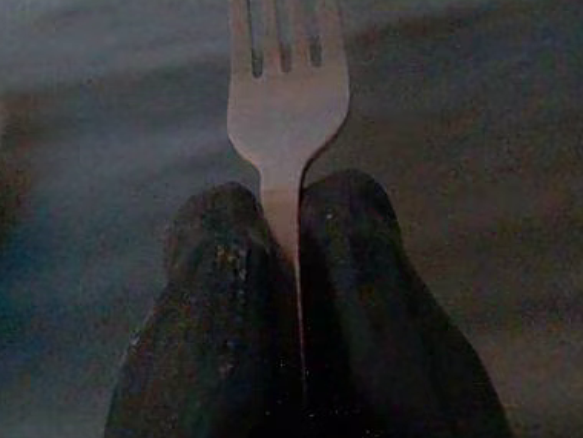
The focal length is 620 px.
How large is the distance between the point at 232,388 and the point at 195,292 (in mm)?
13

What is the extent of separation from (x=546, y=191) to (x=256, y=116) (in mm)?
99

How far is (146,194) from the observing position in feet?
0.671

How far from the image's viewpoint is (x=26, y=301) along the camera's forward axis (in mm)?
178

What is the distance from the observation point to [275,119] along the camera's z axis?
11.1 cm

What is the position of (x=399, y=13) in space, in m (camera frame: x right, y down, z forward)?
(0.044, -0.083, 0.251)

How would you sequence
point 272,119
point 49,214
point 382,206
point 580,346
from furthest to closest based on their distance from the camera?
point 49,214
point 580,346
point 272,119
point 382,206

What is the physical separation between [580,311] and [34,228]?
0.522 feet

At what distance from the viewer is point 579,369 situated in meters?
0.140

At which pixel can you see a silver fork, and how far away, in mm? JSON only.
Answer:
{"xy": [286, 76], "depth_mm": 117}

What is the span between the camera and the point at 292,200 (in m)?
0.099

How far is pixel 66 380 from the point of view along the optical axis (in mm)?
159

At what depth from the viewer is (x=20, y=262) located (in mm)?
189

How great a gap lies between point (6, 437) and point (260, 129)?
104 millimetres

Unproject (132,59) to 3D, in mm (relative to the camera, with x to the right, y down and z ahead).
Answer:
(-70, -70, 263)

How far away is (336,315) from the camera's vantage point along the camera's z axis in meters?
0.071

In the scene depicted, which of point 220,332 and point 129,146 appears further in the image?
point 129,146

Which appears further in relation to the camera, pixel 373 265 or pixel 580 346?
pixel 580 346
